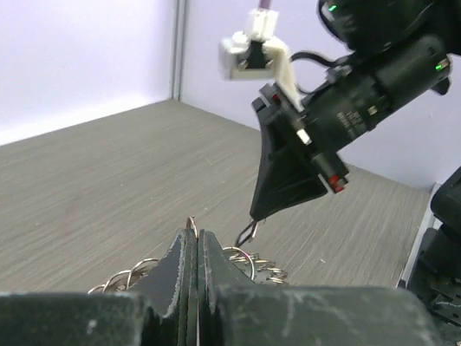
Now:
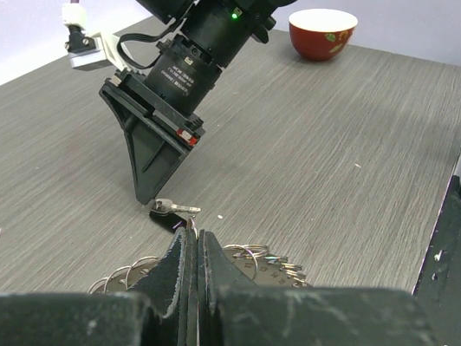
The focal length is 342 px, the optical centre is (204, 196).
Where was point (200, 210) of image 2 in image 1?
hidden
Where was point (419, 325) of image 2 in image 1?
on the gripper
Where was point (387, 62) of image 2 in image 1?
[352, 174]
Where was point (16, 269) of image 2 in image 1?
hidden
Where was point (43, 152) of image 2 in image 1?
[45, 210]
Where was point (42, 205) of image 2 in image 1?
[38, 260]
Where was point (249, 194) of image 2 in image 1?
hidden
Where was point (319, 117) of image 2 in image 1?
[293, 214]
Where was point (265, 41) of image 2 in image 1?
moved
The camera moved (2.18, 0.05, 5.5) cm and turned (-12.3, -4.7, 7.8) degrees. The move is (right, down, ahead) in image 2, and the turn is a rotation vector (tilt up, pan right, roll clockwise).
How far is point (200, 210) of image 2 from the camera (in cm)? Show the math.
In image 1: hidden, so can't triangulate
Depth ~ 37.2 cm
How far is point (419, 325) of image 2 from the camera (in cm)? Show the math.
In image 1: it moves with the camera, so can't triangulate
Depth ~ 3.3 cm
